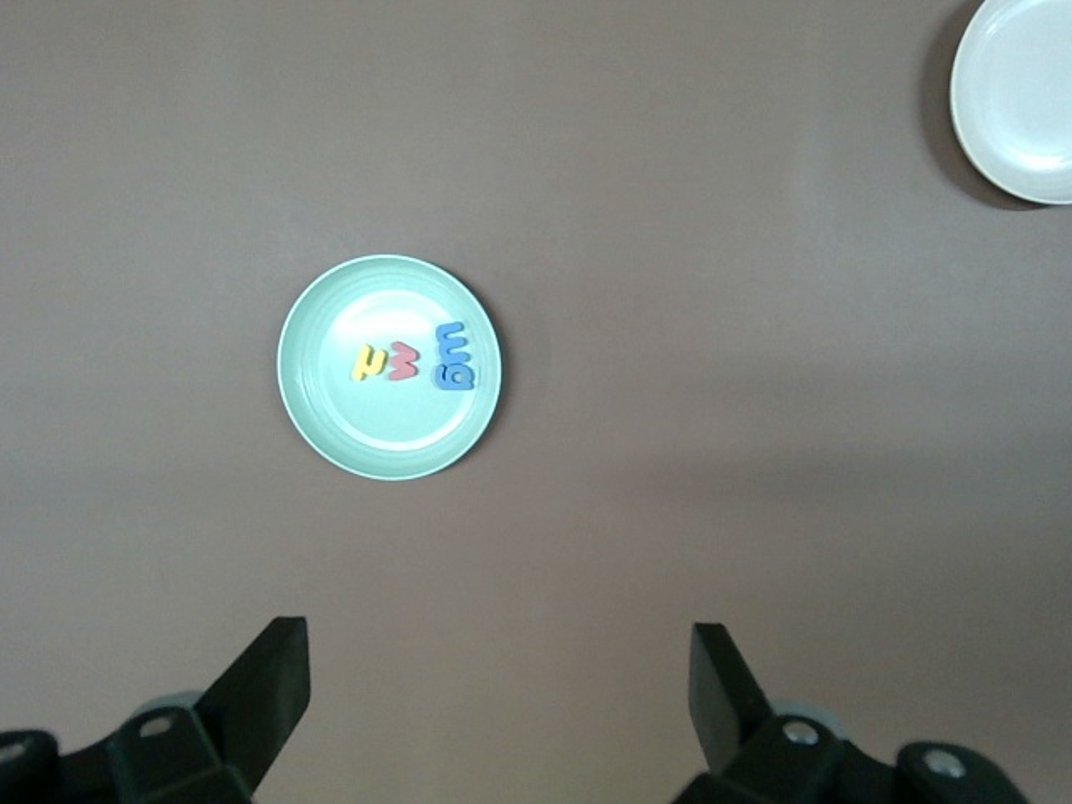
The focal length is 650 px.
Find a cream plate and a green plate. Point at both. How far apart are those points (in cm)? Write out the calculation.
Cream plate: pixel (1024, 101), depth ≈ 54.5 cm
Green plate: pixel (386, 444), depth ≈ 60.1 cm
Difference in the image plane ≈ 62.5 cm
Depth difference = 60.1 - 54.5 = 5.6 cm
Distance = sqrt(difference in the image plane^2 + depth difference^2) = sqrt(62.5^2 + 5.6^2) = 62.8 cm
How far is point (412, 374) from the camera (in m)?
0.593
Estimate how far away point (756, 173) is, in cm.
56.7
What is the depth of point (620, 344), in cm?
59.0
